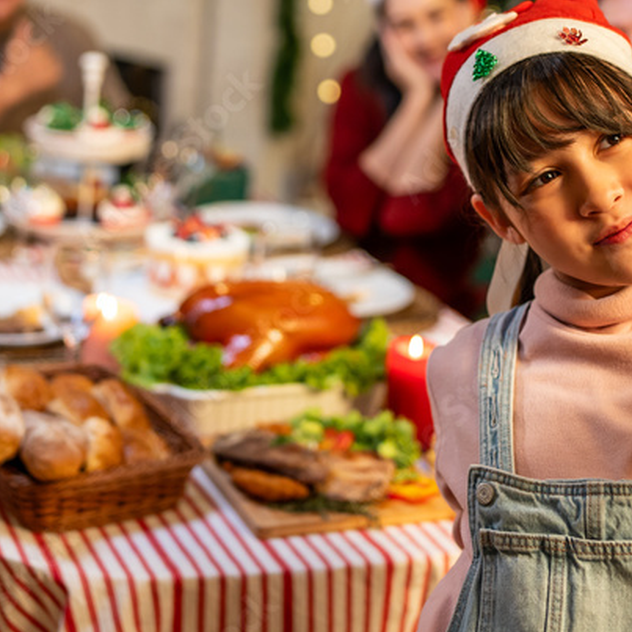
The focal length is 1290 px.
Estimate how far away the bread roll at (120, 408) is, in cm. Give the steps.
Edges: (105, 379), (142, 429)
True size ≈ 8.0 cm
Apparent size = √((142 − 105)² + (429 − 379)²) = 62 px
Depth = focal length × true size ÷ apparent size = 1290 × 8.0 ÷ 62 = 166.5 cm
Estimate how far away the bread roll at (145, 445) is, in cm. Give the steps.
Edges: (123, 450), (168, 450)
True size ≈ 5.6 cm
Apparent size = 168 − 123 = 45 px
Depth = focal length × true size ÷ apparent size = 1290 × 5.6 ÷ 45 = 160.5 cm
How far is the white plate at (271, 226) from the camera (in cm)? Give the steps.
Edges: (199, 215), (339, 229)
True size ≈ 31.6 cm
Apparent size = √((339 − 199)² + (229 − 215)²) = 141 px
Depth = focal length × true size ÷ apparent size = 1290 × 31.6 ÷ 141 = 289.1 cm
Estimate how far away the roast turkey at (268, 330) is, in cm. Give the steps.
Edges: (178, 320), (360, 320)
True size ≈ 26.6 cm
Apparent size = 360 − 178 = 182 px
Depth = focal length × true size ÷ apparent size = 1290 × 26.6 ÷ 182 = 188.5 cm
